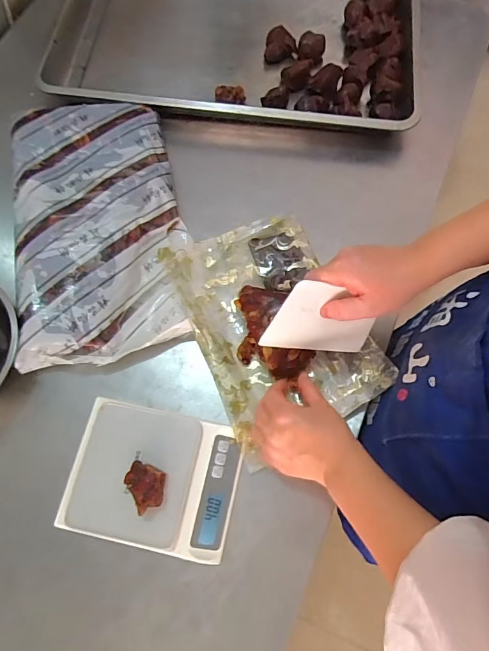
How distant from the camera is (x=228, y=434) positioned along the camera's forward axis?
488 mm

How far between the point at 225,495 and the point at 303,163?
1.647 ft

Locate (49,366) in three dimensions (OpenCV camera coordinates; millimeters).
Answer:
(-248, 53, 525)

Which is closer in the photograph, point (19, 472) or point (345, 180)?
point (19, 472)

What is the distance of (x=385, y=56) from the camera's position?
659mm

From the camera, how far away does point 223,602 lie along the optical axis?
1.468 ft

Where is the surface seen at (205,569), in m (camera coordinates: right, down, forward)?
(-0.044, 0.275, 0.458)

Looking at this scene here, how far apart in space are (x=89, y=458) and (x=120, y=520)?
0.246ft

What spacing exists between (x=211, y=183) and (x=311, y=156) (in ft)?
0.54

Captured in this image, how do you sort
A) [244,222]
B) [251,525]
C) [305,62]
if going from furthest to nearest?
[305,62] → [244,222] → [251,525]

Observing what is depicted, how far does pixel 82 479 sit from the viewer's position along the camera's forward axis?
450 mm

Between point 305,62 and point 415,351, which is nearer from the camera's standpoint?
point 415,351

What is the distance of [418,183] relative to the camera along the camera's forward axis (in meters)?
0.64

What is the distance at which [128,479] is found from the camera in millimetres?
430

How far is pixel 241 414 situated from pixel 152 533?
0.527 ft

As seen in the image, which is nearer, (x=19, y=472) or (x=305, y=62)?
(x=19, y=472)

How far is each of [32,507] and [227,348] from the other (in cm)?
29.7

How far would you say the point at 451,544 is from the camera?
25.9 cm

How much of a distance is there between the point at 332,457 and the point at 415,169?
0.48m

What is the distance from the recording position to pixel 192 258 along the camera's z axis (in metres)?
0.56

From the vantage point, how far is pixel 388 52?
0.66 meters

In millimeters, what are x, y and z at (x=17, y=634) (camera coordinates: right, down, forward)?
(-243, 332, 440)

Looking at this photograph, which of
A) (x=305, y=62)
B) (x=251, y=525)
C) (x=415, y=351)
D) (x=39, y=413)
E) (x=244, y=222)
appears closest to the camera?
(x=415, y=351)
